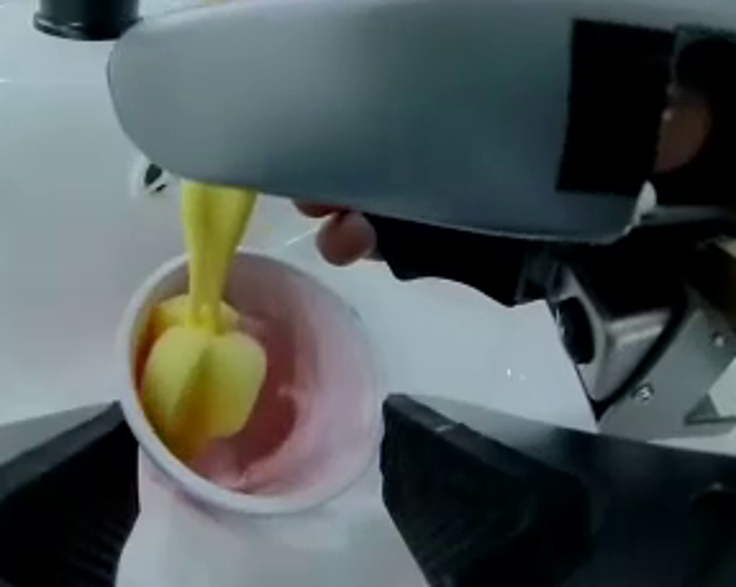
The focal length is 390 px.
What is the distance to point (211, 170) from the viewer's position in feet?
0.211

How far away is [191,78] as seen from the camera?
5.6 centimetres

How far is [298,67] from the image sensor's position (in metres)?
0.054

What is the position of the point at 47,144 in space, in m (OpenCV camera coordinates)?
(-0.093, -0.041, 0.082)

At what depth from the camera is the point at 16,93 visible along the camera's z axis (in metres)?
0.072

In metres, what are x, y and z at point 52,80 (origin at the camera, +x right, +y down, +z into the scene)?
(-0.096, -0.064, 0.081)

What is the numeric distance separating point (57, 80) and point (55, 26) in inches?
1.16

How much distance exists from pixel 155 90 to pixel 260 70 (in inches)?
0.88

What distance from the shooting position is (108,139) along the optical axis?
9.5 cm

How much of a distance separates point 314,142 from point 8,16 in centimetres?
14.4

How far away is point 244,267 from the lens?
0.082 meters

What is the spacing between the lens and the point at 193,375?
91 millimetres

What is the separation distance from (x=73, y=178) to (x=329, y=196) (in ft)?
0.283

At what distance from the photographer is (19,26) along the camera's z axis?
0.260 feet

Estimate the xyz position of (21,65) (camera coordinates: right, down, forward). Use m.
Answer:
(-0.108, -0.070, 0.076)

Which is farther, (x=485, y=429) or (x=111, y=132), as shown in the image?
(x=111, y=132)

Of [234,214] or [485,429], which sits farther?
[234,214]

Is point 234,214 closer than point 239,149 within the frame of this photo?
No

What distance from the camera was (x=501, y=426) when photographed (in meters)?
0.062
